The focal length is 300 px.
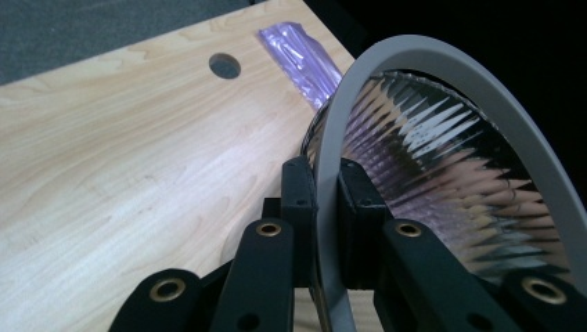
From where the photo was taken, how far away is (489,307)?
48 millimetres

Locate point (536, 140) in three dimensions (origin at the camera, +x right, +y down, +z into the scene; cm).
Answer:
(15.0, -1.6, 18.3)

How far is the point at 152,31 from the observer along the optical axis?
1.196 m

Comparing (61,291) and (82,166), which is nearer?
(61,291)

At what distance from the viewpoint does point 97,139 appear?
0.347 meters

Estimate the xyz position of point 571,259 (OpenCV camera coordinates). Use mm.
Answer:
(160, 54, 172)

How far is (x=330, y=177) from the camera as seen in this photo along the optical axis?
0.306 ft

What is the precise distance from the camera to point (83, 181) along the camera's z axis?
32.5 cm

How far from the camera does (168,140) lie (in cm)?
37.9

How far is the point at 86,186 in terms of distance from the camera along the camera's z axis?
32.4cm

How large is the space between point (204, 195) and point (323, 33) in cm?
39.8

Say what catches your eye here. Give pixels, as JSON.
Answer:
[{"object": "grey band", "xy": [330, 208]}]

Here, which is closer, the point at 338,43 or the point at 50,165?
the point at 50,165

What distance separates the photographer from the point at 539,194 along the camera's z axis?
18.6 centimetres

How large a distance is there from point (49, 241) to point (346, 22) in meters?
1.353

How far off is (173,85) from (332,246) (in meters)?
0.396

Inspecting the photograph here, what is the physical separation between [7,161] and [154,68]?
19.5 centimetres

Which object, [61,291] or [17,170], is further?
[17,170]
